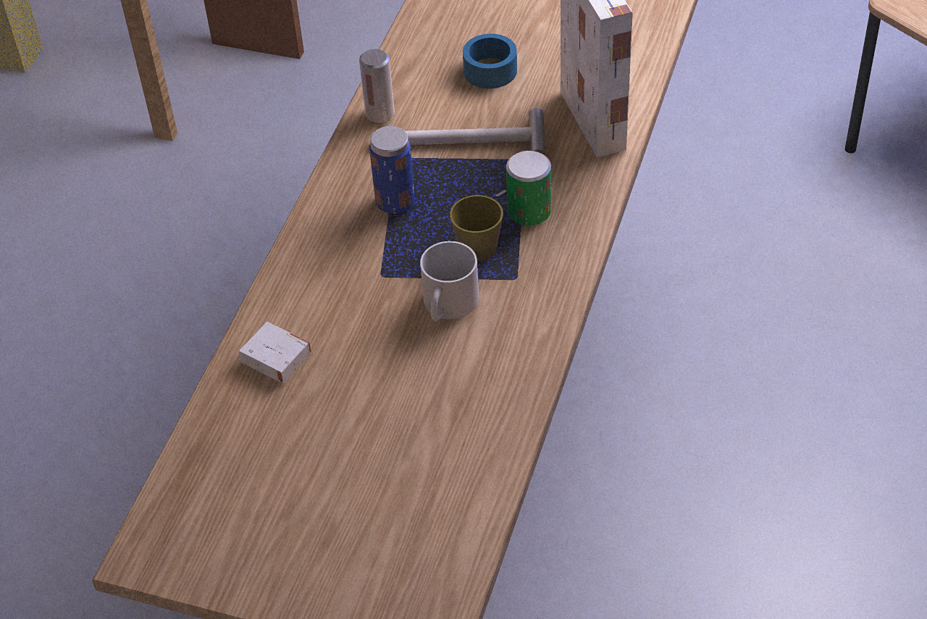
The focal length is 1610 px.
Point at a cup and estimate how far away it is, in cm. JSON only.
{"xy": [477, 224], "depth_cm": 267.8}
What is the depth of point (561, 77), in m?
2.897
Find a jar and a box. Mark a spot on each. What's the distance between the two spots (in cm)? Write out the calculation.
Jar: at (392, 169), depth ≈ 265.6 cm
Box: at (274, 352), depth ≈ 250.5 cm
Offset in the image plane ≈ 34.6 cm
Depth offset = 265.6 - 250.5 = 15.1 cm
Distance = sqrt(offset in the image plane^2 + depth offset^2) = sqrt(34.6^2 + 15.1^2) = 37.8 cm
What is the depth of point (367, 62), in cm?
280.2
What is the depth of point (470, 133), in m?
2.832
